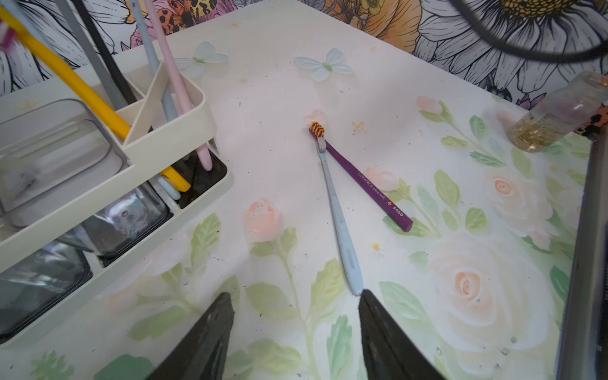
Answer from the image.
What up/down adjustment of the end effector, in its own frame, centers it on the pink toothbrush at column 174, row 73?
8.5cm up
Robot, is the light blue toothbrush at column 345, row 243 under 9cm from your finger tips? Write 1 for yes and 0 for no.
0
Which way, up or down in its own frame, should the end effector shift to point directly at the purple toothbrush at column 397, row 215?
down
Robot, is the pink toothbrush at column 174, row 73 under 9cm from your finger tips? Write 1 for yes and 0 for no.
0
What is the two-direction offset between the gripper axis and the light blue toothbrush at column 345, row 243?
5.1cm to the right and 6.8cm down
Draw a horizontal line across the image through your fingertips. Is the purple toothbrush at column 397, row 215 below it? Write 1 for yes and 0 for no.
0
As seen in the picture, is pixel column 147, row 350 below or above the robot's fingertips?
below
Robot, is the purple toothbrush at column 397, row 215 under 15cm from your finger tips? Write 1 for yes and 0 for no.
0
